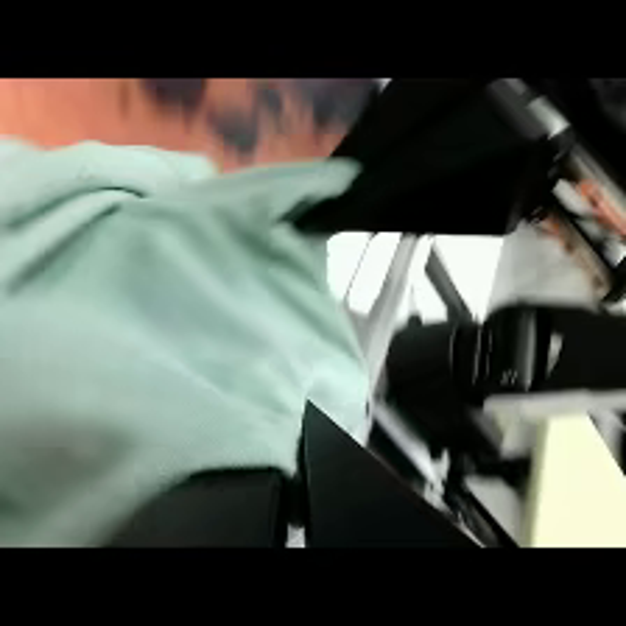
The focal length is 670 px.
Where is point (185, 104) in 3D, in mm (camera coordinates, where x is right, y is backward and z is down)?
(-76, -481, -157)

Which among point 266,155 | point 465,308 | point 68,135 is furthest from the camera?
point 465,308

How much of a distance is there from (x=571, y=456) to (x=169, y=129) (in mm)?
717

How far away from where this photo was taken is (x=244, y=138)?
1.755 ft

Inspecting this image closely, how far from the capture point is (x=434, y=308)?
751mm

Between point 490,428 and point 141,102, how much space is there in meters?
0.432

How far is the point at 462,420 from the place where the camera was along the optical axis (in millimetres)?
639

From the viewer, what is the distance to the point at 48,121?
0.394 metres

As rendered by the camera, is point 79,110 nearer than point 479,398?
Yes

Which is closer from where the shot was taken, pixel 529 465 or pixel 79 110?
pixel 79 110

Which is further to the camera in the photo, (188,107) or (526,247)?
(526,247)

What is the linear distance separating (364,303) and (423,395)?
0.106 metres

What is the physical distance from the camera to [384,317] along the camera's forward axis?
66.8 centimetres

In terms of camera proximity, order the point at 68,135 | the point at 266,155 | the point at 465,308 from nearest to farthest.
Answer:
the point at 68,135 < the point at 266,155 < the point at 465,308

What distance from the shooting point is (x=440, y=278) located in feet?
2.505

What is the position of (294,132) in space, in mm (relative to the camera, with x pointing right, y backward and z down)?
(3, -586, -167)

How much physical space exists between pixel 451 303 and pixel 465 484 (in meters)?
0.208

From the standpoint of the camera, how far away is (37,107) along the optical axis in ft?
1.273

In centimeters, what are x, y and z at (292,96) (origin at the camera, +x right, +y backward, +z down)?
(0.0, -58.0, -19.7)

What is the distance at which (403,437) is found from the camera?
0.670 metres

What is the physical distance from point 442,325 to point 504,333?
60 millimetres

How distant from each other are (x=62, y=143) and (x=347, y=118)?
1.070 feet

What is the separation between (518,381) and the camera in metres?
0.568
